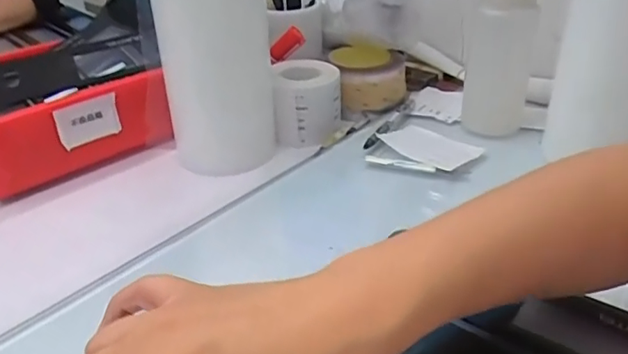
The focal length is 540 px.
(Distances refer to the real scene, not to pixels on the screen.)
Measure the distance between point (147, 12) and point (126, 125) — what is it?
12.9cm

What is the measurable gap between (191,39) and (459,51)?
0.387 metres

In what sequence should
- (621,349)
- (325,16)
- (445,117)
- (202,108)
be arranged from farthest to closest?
(325,16) → (445,117) → (202,108) → (621,349)

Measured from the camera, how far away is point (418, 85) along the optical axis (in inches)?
29.82

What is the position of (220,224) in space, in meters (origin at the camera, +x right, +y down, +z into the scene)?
(-0.084, 0.043, 0.481)

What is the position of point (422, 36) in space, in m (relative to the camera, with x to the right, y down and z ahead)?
(0.149, -0.191, 0.733)

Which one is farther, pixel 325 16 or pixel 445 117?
pixel 325 16

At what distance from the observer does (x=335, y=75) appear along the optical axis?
0.659 metres

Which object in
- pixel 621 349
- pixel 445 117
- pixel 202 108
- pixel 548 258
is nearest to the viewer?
pixel 548 258

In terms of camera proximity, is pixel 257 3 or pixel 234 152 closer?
pixel 257 3

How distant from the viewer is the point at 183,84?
57.8cm

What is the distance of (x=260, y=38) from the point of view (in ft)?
1.893

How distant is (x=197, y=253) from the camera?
0.468m

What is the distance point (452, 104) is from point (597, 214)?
429 millimetres

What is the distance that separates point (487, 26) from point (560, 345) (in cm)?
36.9

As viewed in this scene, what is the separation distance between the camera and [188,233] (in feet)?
1.562

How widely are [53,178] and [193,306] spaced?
1.350ft

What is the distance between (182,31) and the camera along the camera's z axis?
0.545 meters

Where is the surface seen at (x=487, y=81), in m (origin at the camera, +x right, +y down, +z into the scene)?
(0.224, -0.123, 0.692)

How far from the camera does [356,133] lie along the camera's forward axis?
63.7cm

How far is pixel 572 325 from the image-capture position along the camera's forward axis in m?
0.328

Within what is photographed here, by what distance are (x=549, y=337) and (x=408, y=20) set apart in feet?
1.548

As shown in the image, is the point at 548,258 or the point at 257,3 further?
the point at 257,3
